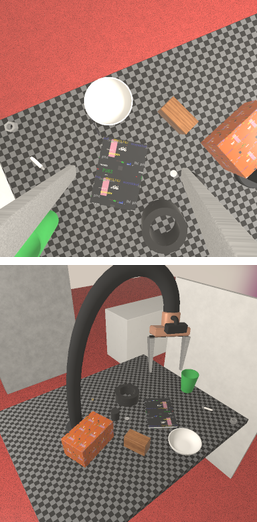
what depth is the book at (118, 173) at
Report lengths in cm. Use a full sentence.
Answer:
The depth of the book at (118, 173) is 43.0 cm.
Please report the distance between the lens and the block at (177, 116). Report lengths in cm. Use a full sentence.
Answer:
The z-distance from the camera to the block at (177, 116) is 37.7 cm.
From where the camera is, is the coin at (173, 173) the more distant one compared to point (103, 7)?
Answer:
no
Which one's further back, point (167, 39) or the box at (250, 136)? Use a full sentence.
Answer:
Between point (167, 39) and the box at (250, 136), the more distant from the lens is point (167, 39).
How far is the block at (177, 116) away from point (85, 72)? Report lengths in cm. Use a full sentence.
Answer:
From the block at (177, 116) to point (85, 72) it is 99.2 cm.
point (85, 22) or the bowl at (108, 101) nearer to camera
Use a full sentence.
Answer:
Of point (85, 22) and the bowl at (108, 101), nearest the camera position is the bowl at (108, 101).
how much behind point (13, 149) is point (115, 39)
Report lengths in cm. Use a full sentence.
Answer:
The extra depth of point (115, 39) over point (13, 149) is 71.8 cm.
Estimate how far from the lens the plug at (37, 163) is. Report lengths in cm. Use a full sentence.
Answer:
Seen from the camera, the plug at (37, 163) lies at a depth of 44.5 cm.
